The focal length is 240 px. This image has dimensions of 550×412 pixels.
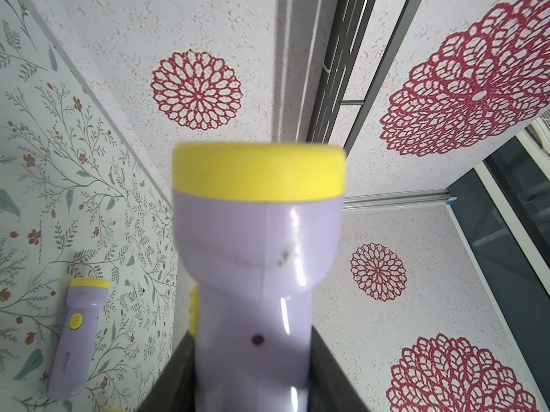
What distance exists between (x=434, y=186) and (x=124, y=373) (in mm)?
987

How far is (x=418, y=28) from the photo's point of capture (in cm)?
39.6

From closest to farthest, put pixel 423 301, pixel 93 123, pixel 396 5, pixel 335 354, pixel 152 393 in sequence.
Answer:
pixel 152 393, pixel 396 5, pixel 93 123, pixel 335 354, pixel 423 301

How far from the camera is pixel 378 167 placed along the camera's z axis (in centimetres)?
73.0

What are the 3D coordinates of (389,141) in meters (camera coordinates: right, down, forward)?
(0.282, -0.153, 0.630)

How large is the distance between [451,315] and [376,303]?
0.213 metres

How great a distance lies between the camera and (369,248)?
0.841m

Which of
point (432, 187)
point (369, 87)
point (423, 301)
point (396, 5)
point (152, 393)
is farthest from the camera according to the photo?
point (432, 187)

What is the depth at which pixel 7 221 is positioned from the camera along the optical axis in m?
0.216

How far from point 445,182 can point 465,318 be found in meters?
0.393

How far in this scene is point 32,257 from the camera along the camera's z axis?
9.48 inches

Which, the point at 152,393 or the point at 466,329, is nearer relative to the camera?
the point at 152,393

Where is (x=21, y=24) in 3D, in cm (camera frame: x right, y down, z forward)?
(-28.3, -19.1, 24.3)

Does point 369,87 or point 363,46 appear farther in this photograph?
point 369,87

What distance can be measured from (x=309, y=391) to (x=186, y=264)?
0.056 metres

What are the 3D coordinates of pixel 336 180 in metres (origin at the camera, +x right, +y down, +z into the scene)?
(0.015, -0.006, 0.063)

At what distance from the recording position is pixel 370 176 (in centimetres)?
76.8

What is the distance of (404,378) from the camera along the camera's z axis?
2.289 feet

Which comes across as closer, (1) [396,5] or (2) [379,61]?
(1) [396,5]

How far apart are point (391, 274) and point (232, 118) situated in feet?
2.182

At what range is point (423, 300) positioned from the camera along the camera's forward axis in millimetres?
783

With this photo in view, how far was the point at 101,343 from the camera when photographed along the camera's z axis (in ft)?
1.128

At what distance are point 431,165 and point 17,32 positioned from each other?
906 mm
